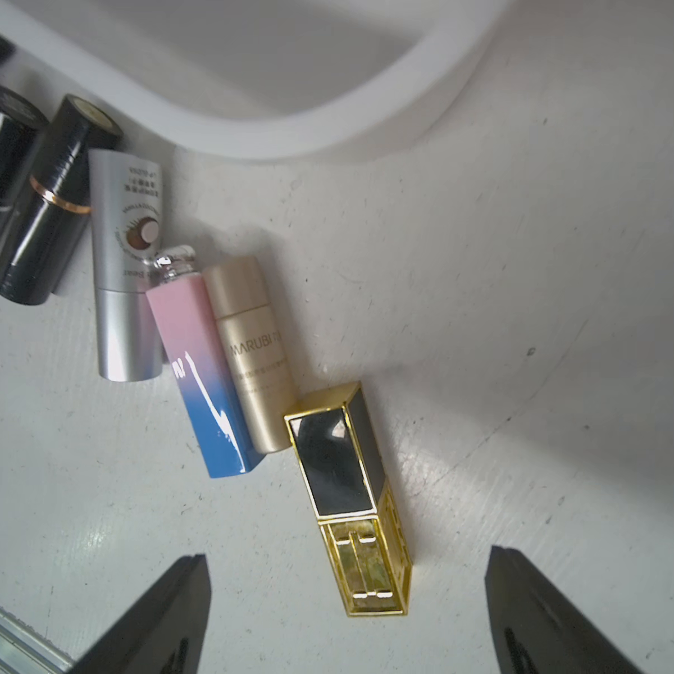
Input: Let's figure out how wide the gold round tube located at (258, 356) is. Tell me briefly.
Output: That'd be about 2.1 cm.
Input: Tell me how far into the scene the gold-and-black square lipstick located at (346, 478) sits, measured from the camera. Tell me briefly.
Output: It's about 12.8 cm away.
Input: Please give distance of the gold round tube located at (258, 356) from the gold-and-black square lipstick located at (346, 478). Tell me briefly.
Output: They're about 5.0 cm apart.
